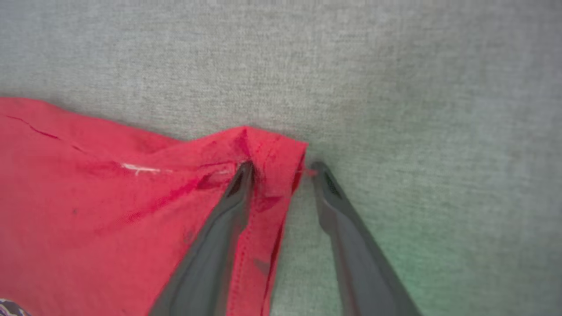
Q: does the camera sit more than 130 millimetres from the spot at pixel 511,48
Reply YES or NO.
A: NO
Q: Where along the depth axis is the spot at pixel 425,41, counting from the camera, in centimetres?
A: 7.1
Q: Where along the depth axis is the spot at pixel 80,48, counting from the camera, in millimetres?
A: 103
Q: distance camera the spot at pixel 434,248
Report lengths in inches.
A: 3.0
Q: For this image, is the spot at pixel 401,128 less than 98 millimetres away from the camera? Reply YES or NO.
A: YES
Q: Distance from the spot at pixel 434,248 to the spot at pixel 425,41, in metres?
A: 0.073
